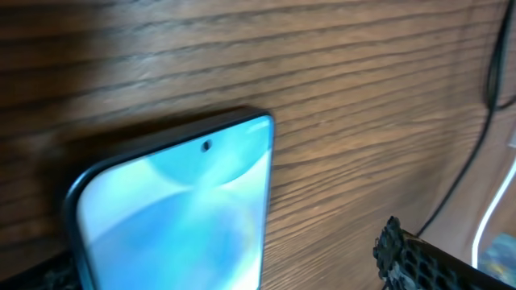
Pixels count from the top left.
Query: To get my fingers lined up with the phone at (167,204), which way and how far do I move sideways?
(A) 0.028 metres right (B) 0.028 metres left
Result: B
